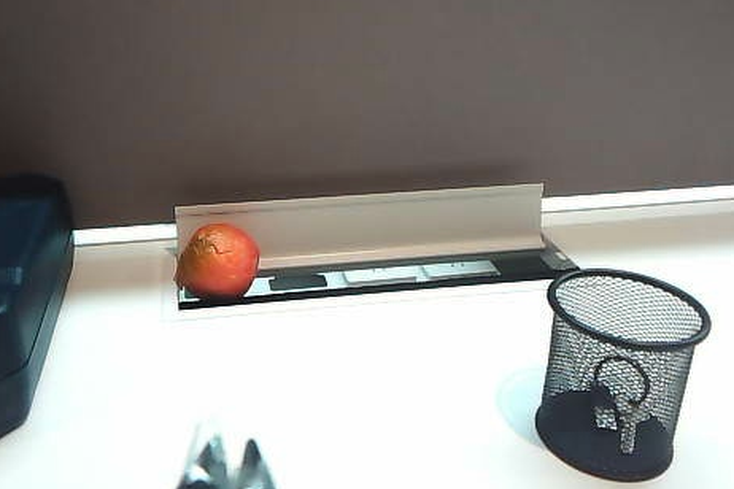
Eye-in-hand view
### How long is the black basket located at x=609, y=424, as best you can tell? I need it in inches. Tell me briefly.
Best guess, 5.0 in.

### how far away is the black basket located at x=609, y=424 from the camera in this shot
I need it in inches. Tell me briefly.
Roughly 16.9 in.

